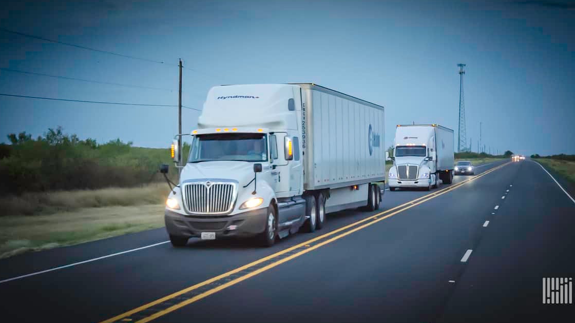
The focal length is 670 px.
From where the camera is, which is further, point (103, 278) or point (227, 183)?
point (227, 183)

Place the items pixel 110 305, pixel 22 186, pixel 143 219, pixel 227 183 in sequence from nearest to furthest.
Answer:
1. pixel 110 305
2. pixel 227 183
3. pixel 143 219
4. pixel 22 186

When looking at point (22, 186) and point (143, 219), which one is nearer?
point (143, 219)

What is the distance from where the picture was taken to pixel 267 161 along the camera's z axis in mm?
15910

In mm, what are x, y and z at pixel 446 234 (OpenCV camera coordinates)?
(4172, 1915, 17558)

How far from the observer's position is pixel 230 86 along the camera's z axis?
17206 mm

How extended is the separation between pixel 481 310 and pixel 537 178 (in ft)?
179

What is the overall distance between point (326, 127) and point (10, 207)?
1404 centimetres

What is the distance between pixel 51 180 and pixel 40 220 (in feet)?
49.2

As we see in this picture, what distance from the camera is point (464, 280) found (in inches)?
428

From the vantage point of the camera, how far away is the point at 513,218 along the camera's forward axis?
2216 cm

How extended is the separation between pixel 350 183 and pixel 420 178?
1853 cm

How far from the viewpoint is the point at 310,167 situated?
59.8ft

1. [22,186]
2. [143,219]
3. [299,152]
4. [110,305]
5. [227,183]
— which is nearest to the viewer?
[110,305]

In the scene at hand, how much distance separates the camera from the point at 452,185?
4749cm

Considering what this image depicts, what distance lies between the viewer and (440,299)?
9.32 metres

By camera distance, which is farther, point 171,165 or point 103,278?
point 171,165

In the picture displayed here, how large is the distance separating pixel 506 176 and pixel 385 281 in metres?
58.8

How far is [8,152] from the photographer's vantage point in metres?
49.1

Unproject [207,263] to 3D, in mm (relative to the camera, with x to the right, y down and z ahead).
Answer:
(-1539, 1965, 12972)

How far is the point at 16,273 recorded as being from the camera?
39.7ft

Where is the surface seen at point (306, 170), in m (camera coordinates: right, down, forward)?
(0.52, 0.24, 18.19)

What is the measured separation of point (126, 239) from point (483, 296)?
1070 centimetres
